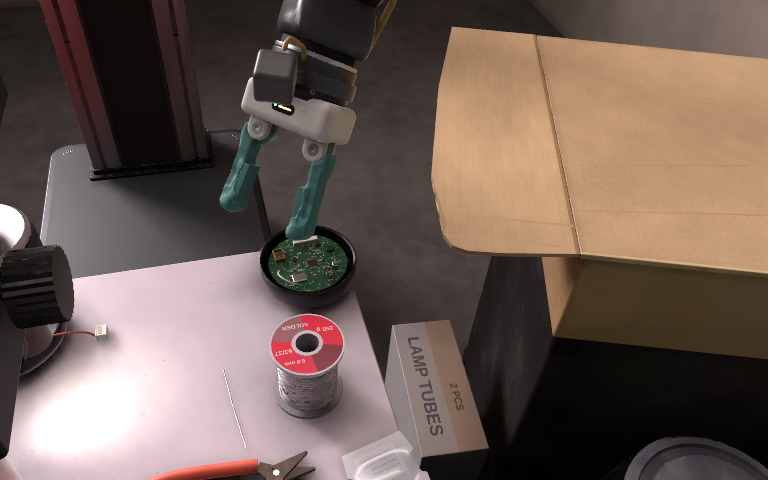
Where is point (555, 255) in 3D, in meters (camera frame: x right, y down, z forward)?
(0.145, 0.013, 0.533)

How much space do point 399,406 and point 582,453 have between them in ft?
0.810

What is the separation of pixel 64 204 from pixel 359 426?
0.958 m

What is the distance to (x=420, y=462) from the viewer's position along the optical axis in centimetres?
76.4

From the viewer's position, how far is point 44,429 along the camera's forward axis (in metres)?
0.430

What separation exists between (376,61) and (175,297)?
1751 mm

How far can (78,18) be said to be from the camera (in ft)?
3.363

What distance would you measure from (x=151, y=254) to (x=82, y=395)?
27.22 inches

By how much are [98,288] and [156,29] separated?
0.696 m

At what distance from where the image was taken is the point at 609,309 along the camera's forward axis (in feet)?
1.949

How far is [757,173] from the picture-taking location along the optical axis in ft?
2.078

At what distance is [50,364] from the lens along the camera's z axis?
0.466 m

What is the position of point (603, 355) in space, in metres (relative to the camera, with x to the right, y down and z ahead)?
(0.228, 0.120, 0.652)

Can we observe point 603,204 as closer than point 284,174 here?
Yes

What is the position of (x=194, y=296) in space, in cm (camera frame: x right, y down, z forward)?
(-15.7, 4.7, 52.1)

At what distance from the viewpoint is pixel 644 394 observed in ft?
2.283

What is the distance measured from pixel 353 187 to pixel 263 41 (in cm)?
83.1

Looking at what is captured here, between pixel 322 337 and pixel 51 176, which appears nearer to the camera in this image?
pixel 322 337

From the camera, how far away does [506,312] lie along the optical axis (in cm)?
89.9

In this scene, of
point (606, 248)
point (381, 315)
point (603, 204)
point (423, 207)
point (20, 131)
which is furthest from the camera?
point (20, 131)

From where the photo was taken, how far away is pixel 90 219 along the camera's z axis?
1.158 meters

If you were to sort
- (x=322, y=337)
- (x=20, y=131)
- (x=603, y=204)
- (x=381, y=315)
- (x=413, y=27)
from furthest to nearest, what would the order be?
(x=413, y=27), (x=20, y=131), (x=381, y=315), (x=603, y=204), (x=322, y=337)

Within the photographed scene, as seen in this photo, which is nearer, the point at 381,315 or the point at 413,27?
the point at 381,315
